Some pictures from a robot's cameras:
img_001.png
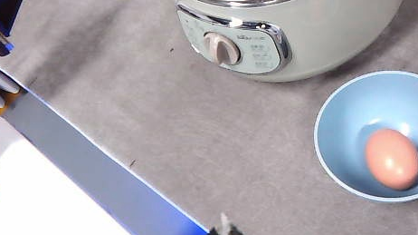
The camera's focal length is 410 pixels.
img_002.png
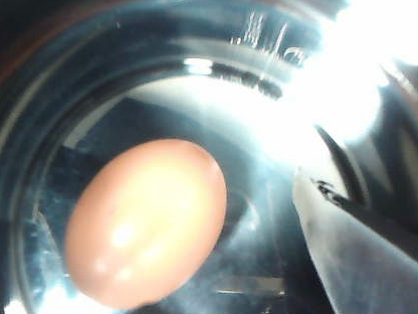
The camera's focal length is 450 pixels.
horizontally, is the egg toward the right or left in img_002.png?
left
